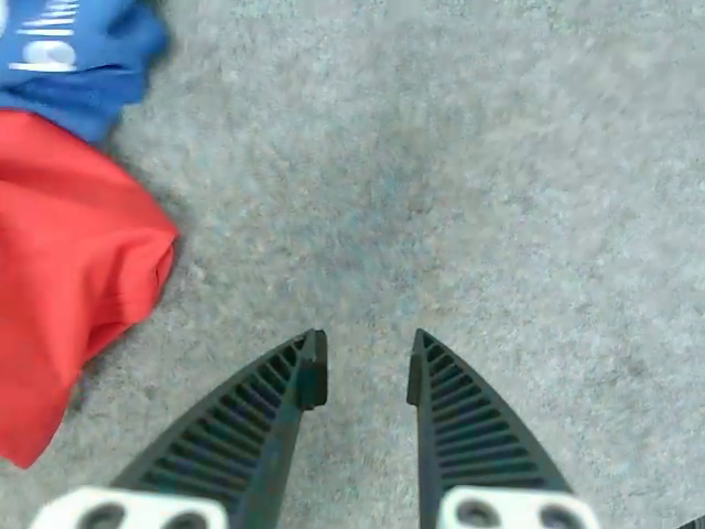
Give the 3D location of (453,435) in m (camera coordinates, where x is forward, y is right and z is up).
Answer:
(0.095, 0.017, -0.032)

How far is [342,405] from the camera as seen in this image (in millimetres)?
276

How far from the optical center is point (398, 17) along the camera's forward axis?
0.32m

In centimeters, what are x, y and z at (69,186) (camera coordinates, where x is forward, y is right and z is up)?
(24.1, -14.1, 3.8)

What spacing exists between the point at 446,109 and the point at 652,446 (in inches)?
9.73

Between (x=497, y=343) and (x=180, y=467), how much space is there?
0.24 m

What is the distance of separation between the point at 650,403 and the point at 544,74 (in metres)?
0.22

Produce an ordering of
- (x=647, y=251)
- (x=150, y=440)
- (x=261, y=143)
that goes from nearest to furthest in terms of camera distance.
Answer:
1. (x=150, y=440)
2. (x=261, y=143)
3. (x=647, y=251)

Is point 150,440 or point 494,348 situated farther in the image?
point 494,348

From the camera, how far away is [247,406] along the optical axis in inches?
4.02

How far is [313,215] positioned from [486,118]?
129 millimetres

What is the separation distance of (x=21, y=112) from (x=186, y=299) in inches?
4.82

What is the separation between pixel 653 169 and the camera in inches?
13.32

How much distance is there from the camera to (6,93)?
0.833 feet

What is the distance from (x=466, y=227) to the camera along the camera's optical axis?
30.6 cm

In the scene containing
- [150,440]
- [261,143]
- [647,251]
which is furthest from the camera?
[647,251]

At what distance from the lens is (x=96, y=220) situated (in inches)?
9.16

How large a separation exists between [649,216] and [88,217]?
1.097 ft

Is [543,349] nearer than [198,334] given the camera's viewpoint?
No

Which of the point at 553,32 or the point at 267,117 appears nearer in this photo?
the point at 267,117

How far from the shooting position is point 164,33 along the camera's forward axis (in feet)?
0.92

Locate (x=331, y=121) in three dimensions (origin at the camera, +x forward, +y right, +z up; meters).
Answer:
(0.297, -0.019, 0.086)

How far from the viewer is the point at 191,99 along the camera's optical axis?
0.926ft
